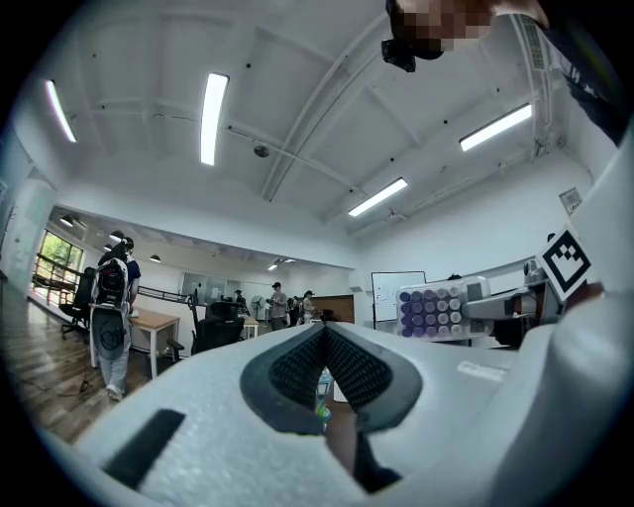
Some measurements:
The distance from the camera to the calculator located at (x=434, y=311) is 0.2 m.
Straight-line distance, point (x=416, y=142) to the calculator located at (x=434, y=311): 2.6 m.
Straight-line distance, point (x=430, y=232) to point (x=270, y=174): 3.4 m.
Point (x=322, y=270) and point (x=430, y=232) differ in depth, and the closer of them is point (x=430, y=232).
